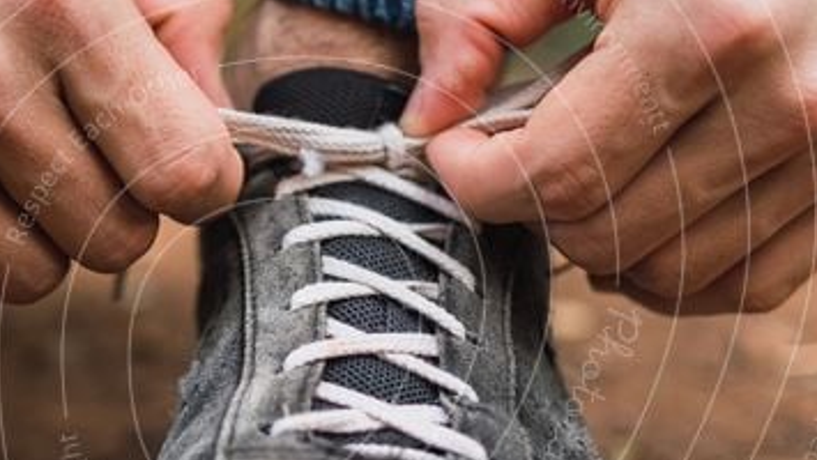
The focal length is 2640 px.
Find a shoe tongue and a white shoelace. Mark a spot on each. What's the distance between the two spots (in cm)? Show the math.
Shoe tongue: at (362, 251), depth: about 62.0 cm
White shoelace: at (357, 281), depth: about 61.4 cm
Difference in the image plane: about 0.7 cm
Depth difference = 62.0 - 61.4 = 0.6 cm
Total distance = sqrt(difference in the image plane^2 + depth difference^2) = sqrt(0.7^2 + 0.6^2) = 0.9 cm
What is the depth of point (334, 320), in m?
0.61
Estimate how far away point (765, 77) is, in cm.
56.9
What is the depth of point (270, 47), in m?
0.67
